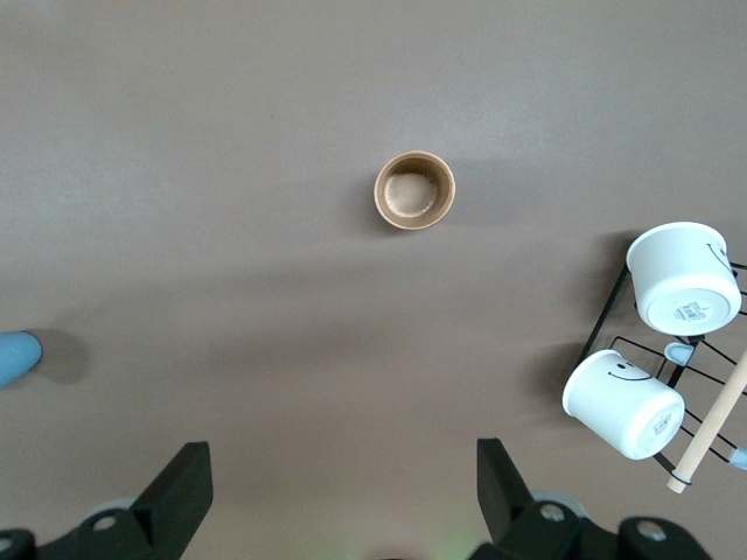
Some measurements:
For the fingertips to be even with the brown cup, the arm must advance 41.6 centimetres.
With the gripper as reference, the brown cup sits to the right.
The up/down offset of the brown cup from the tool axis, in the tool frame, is 13.0 centimetres up.
